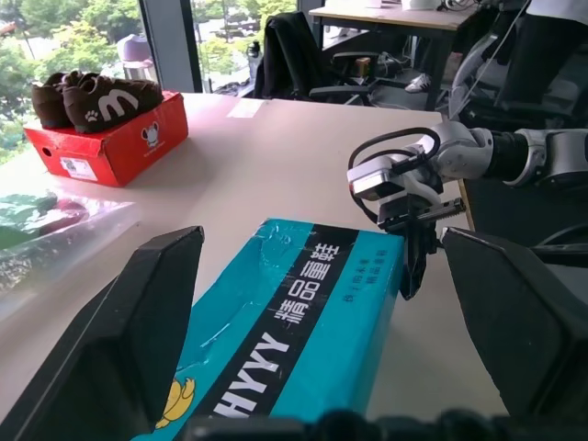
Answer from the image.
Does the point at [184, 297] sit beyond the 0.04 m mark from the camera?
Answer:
Yes
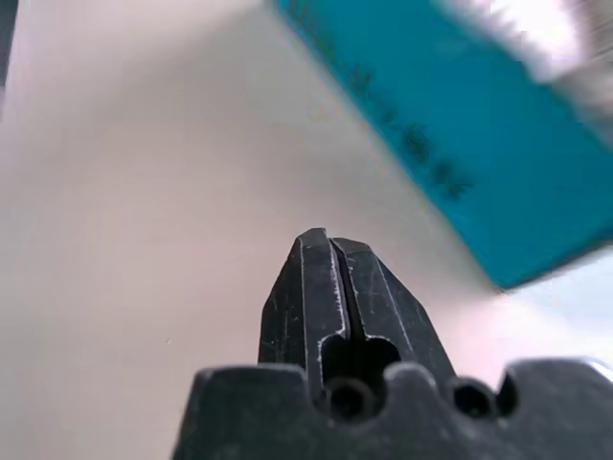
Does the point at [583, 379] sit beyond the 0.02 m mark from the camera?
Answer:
Yes
